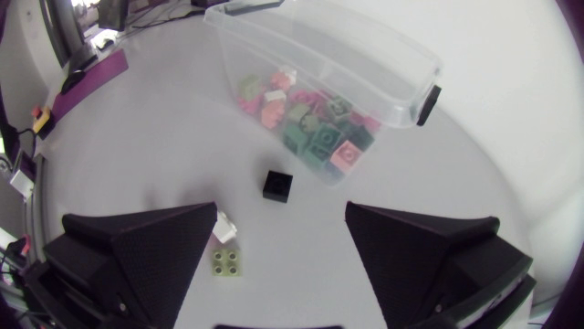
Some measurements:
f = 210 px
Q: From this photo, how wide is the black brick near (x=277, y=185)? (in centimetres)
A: 3.2 cm
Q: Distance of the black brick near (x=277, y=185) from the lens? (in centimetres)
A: 25.6 cm
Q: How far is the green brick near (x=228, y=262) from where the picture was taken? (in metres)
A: 0.197 m
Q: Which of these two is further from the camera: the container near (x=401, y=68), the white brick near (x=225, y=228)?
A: the container
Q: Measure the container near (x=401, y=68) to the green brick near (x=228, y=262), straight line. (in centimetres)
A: 33.1 cm
